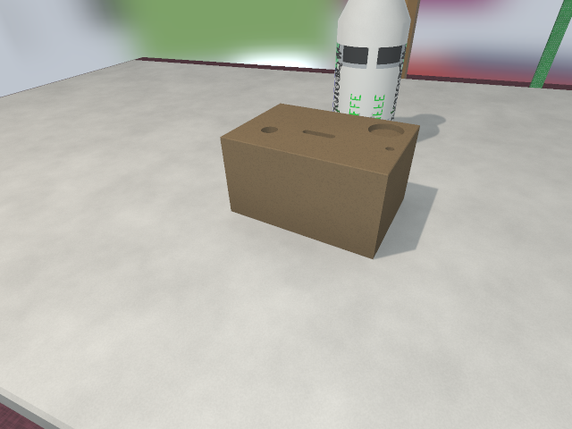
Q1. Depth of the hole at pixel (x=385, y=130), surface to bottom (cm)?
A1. 0.4 cm

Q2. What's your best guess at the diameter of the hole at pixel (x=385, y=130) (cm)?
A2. 2.4 cm

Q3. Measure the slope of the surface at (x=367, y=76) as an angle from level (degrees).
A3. 90 degrees

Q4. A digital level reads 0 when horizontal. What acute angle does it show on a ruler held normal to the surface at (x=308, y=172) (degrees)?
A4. 0 degrees

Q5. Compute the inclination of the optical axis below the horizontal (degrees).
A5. 36 degrees

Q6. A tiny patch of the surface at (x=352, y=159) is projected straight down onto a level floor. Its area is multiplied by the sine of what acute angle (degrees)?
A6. 90 degrees

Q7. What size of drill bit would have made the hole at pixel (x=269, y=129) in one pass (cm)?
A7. 1.2 cm

